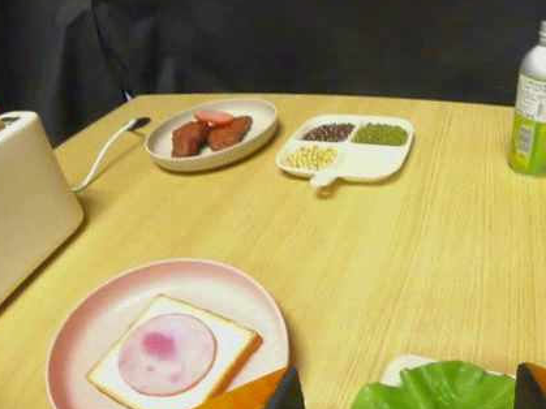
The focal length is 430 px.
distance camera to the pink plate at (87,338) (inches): 13
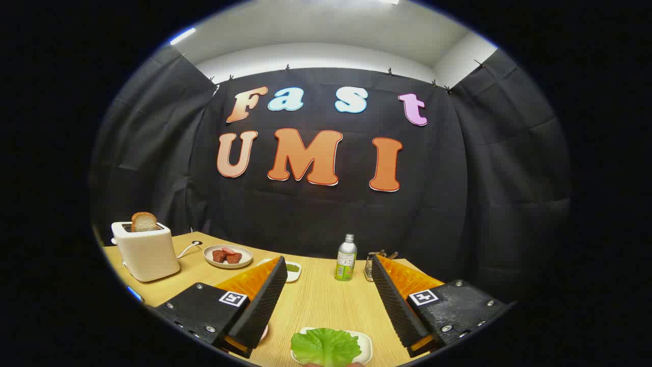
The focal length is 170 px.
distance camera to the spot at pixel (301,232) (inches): 33
